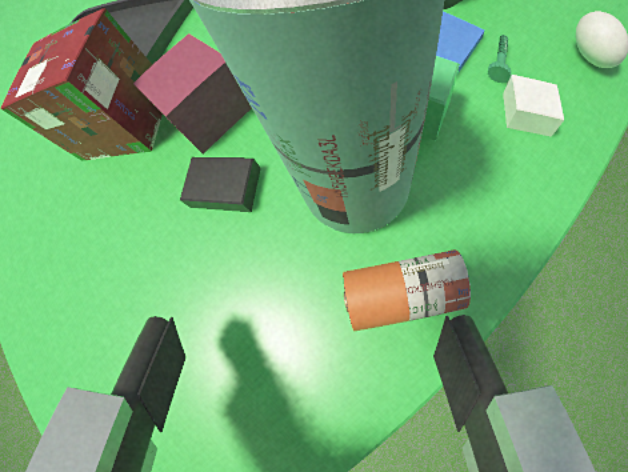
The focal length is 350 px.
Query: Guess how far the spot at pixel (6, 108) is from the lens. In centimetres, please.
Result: 14 cm.
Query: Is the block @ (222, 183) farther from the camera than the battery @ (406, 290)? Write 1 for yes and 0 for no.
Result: 1
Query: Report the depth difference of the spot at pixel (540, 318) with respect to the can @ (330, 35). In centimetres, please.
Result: 68 cm.
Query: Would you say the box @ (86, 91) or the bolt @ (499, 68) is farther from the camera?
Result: The bolt.
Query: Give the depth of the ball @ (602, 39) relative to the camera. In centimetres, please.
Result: 14 cm.
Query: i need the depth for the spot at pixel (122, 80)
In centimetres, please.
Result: 17 cm.
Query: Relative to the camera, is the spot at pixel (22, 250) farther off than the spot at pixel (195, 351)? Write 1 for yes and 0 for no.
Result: 1
